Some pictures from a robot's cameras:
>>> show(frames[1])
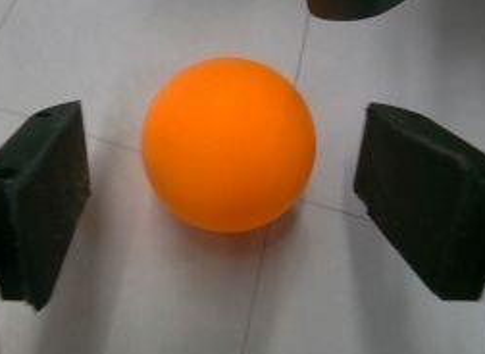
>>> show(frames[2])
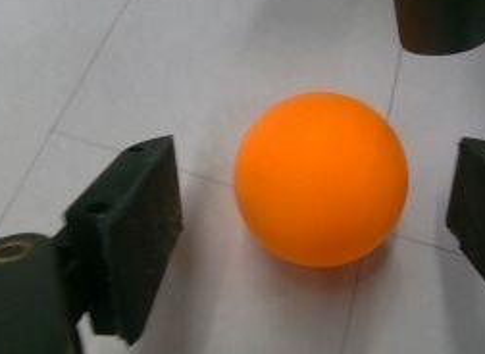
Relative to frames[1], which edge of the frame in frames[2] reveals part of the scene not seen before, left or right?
left
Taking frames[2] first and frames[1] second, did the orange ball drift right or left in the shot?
left
